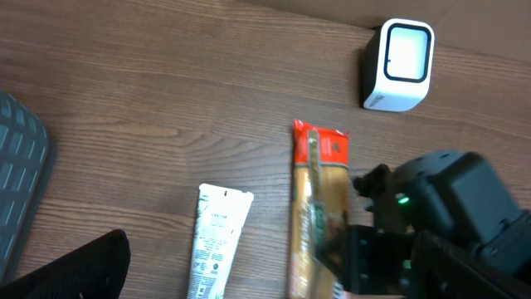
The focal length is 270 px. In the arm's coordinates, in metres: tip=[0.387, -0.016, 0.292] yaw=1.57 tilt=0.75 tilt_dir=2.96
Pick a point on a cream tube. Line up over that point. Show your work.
Cream tube: pixel (224, 204)
Going straight down, the gripper lands at: (232, 231)
Error right in the picture ≈ -0.012 m
Error up in the picture ≈ 0.035 m
Picture right, in the arm's axes = (cos(yaw), sin(yaw)) = (cos(1.57), sin(1.57)) = (0.001, 1.000)
Picture up, in the arm's axes = (-sin(yaw), cos(yaw)) = (-1.000, 0.001)
Move = error right × picture right + error up × picture up = -0.012 × (0.001, 1.000) + 0.035 × (-1.000, 0.001) = (-0.035, -0.012) m
Target = tip + move = (0.387, -0.016) + (-0.035, -0.012) = (0.352, -0.028) m
Length of the move = √((-0.035)² + (-0.012)²) = 0.037 m
Lined up to begin with (within 0.02 m)? 0.037 ≥ 0.02, so no
